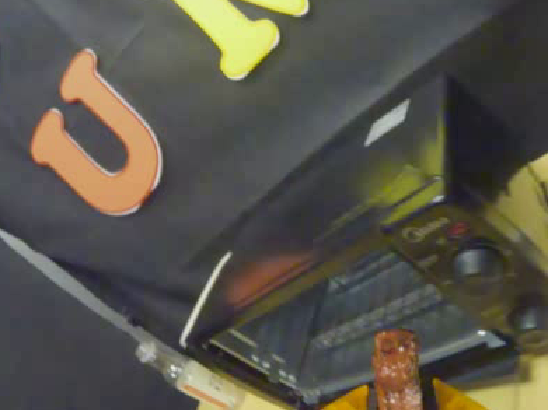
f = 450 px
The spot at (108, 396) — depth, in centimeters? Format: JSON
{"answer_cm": 90}
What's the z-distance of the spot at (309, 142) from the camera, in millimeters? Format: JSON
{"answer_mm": 684}
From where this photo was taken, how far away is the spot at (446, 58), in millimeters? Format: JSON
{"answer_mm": 543}
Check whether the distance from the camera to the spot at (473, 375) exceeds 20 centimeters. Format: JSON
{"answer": true}
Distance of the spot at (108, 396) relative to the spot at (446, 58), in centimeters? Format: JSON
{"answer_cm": 102}
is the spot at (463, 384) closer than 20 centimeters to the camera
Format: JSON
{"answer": false}
